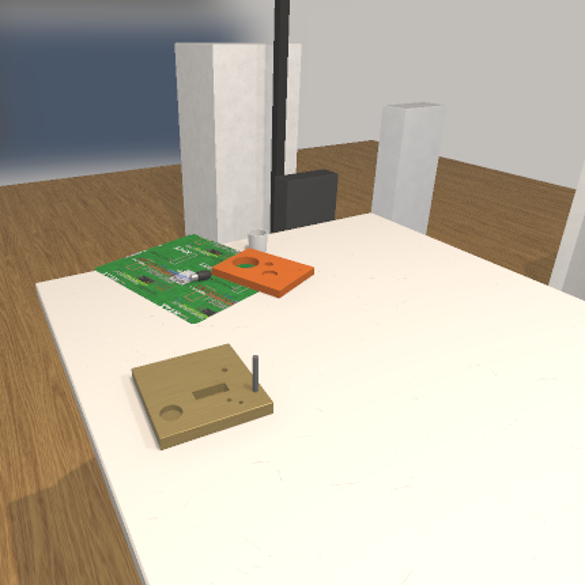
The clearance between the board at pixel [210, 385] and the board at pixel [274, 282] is 173 mm.
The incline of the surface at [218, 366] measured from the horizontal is 2°.
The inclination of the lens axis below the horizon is 28°.
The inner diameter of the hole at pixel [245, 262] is 51 mm.
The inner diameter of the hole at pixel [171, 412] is 26 mm.
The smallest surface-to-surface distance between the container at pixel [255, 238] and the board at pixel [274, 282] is 9 mm.
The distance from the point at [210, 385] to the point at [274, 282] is 290 mm.
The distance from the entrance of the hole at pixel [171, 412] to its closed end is 8 mm.
